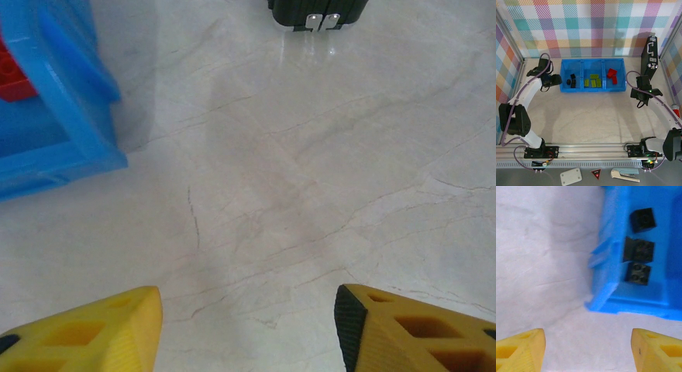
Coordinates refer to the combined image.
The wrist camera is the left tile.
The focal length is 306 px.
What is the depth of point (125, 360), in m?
0.067
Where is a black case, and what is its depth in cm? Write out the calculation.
Position in the image: (314, 11)
Edges: (273, 15), (360, 15)
Apparent size = 360 − 273 = 87 px
Physical size ≈ 6.2 cm
Distance = focal length × physical size / apparent size = 306 × 6.2 / 87 = 21.8 cm
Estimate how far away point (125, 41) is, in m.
0.241
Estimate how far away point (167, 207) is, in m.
0.222
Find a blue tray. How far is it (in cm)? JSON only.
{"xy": [70, 100], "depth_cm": 14.2}
